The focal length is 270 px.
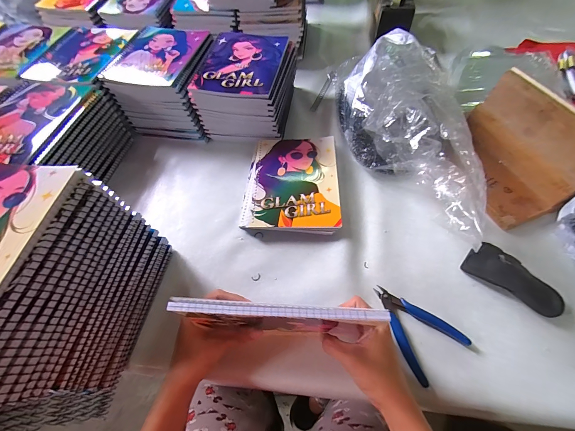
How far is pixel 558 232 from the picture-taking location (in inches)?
15.88

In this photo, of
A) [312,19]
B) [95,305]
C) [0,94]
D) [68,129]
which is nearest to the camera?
[95,305]

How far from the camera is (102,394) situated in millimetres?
308

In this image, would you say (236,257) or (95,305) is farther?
(236,257)

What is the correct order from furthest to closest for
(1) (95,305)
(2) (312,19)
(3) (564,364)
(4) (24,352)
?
(2) (312,19) > (3) (564,364) > (1) (95,305) > (4) (24,352)

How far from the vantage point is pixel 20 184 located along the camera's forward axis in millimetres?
258

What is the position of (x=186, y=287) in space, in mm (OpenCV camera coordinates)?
(-152, 109, 403)

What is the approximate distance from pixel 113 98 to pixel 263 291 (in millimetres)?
470

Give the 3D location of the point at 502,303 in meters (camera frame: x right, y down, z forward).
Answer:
(0.289, 0.118, 0.363)

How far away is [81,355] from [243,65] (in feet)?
1.639

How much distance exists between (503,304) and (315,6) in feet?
3.018

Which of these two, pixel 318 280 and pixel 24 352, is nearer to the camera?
pixel 24 352

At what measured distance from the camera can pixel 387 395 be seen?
27.3 cm

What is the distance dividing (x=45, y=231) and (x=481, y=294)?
0.506 m

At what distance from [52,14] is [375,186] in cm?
87.2

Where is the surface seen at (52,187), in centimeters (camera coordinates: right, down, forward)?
(-22.0, -2.6, 25.3)

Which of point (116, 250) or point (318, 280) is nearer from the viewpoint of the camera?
point (116, 250)

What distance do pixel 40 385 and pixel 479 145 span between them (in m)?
0.690

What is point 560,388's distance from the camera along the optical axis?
32.5 cm

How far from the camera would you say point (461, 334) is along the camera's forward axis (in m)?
0.346

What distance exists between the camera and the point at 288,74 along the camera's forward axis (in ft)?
1.787

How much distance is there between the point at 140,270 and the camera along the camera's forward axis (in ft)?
1.181

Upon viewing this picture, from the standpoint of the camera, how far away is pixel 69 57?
0.534m
